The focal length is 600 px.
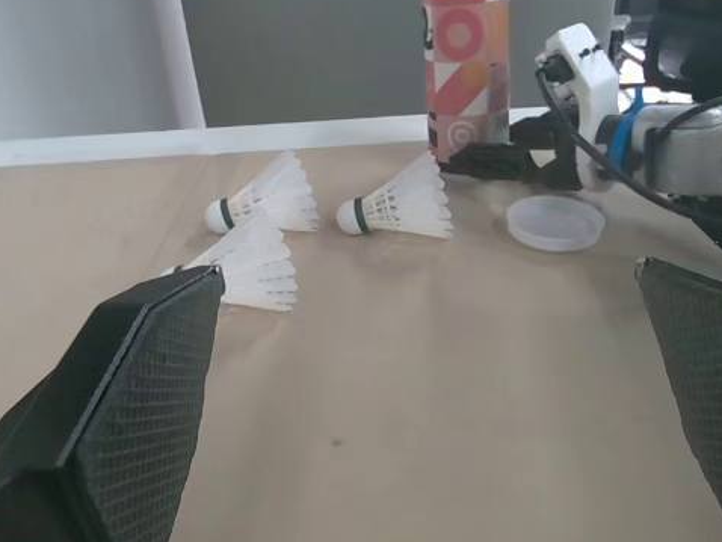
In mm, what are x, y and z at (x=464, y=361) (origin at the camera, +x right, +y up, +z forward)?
(58, -51, 332)

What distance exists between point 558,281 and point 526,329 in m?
0.068

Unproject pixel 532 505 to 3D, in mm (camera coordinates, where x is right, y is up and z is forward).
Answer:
(72, -99, 248)

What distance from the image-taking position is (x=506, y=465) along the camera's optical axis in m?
0.267

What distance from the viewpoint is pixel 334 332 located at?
361mm

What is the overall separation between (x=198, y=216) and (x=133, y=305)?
0.450 meters

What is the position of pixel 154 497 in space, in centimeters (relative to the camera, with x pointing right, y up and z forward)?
(-2.4, -2.7, 7.1)

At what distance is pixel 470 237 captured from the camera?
469 mm

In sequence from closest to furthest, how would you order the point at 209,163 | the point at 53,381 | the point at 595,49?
the point at 53,381 → the point at 595,49 → the point at 209,163

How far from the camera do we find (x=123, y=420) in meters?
0.064

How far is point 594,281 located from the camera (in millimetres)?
403

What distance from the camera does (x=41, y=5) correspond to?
35.28 inches

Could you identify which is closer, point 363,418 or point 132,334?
point 132,334

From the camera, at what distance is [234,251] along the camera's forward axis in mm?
362

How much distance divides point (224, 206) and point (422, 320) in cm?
17.0

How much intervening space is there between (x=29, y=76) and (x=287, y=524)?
88.6cm

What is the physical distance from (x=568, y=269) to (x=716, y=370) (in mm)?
356

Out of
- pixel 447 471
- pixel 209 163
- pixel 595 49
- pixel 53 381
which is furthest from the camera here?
pixel 209 163

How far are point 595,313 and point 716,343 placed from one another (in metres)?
0.309

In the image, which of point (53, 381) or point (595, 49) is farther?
point (595, 49)

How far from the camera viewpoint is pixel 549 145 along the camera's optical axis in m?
0.440

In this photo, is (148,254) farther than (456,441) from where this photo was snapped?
Yes

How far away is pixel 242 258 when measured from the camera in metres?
0.359
